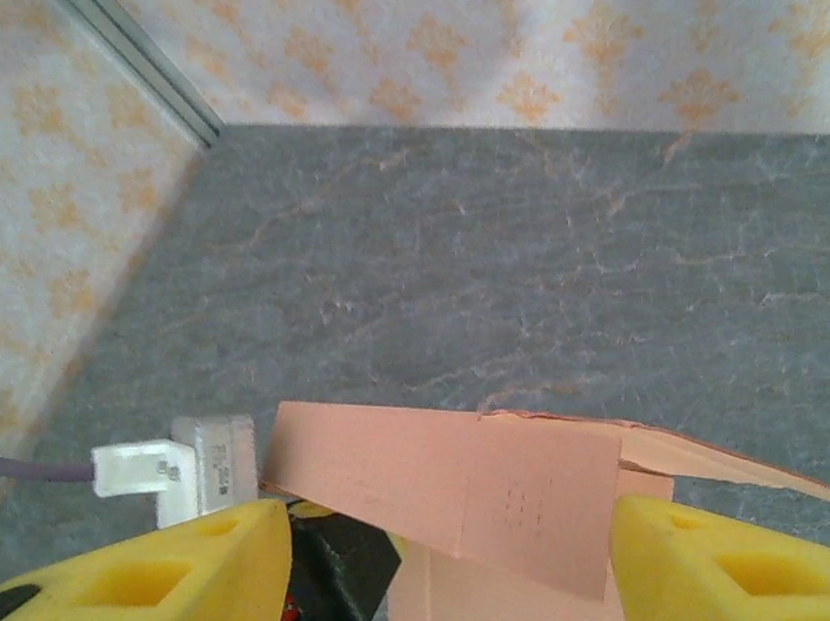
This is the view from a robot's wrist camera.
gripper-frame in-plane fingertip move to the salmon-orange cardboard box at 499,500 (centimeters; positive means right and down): (+1.4, +3.1)
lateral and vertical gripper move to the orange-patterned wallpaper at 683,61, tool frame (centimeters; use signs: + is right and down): (+18.2, -7.0)
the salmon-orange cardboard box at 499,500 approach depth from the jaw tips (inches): 1.4
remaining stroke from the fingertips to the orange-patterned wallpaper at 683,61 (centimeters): 38.6
